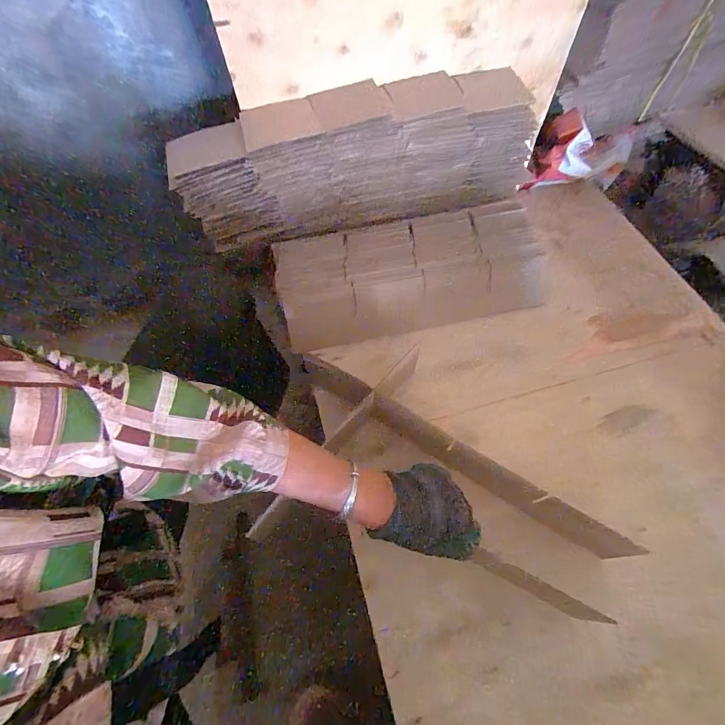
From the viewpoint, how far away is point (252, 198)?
636 mm

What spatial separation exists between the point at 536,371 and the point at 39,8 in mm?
914

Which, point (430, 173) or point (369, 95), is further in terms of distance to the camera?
point (430, 173)

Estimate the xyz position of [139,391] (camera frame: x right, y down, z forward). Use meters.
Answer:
(-0.185, 0.024, 0.308)

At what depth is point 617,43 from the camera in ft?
2.273

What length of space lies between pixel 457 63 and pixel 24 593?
845mm

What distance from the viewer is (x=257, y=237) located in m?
0.695

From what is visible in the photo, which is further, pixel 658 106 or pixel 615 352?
pixel 658 106

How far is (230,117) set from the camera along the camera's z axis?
0.626 meters

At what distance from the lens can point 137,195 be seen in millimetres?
660

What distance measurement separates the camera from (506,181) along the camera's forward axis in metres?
0.792

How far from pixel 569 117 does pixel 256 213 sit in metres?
0.702

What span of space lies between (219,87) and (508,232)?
1.851 ft

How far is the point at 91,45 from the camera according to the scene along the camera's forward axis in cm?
54.3

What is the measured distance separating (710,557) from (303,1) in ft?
3.128

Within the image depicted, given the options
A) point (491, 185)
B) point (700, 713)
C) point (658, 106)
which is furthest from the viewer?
point (658, 106)

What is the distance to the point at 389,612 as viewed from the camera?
1.638 ft

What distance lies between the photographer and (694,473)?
1.976 feet

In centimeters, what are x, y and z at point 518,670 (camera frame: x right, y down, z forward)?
(19.6, 38.7, 46.7)

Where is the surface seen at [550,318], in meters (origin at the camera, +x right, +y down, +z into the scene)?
(0.370, -0.087, 0.732)

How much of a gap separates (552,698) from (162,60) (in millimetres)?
1032

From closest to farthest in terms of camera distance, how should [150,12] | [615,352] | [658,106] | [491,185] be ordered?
[150,12], [615,352], [491,185], [658,106]
